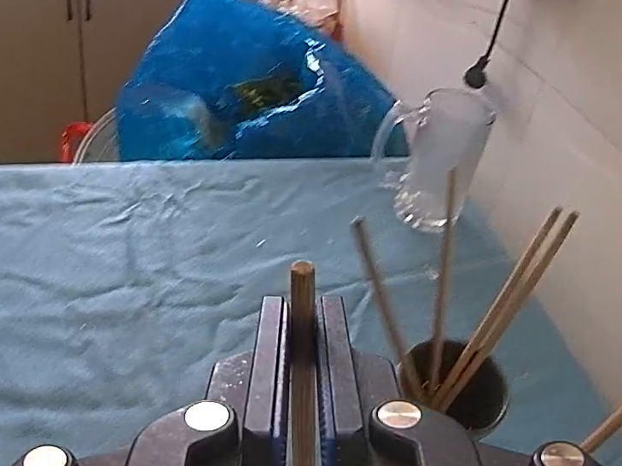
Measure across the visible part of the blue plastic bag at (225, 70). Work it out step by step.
Physical size ≈ 38.8 cm
Edges: (134, 72), (367, 69)
Apparent size = sqrt((367 - 134)^2 + (72 - 69)^2) = 233 px
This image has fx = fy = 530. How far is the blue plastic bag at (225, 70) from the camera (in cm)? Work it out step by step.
Depth = focal length * physical size / apparent size = 530 * 38.8 / 233 = 88.3 cm
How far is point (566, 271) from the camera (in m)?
0.631
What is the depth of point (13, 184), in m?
0.550
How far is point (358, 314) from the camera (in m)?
0.490
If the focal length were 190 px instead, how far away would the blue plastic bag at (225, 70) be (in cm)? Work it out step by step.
Depth = focal length * physical size / apparent size = 190 * 38.8 / 233 = 31.6 cm
